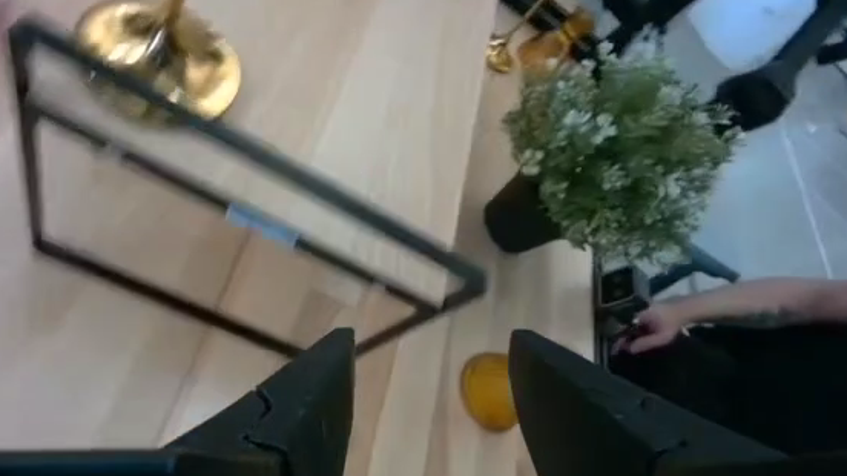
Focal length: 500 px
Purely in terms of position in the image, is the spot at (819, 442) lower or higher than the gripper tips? lower
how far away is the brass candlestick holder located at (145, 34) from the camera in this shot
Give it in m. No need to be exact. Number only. 0.19
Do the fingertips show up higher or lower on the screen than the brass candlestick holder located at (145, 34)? lower
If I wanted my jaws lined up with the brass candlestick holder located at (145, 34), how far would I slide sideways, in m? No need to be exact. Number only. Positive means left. 0.11
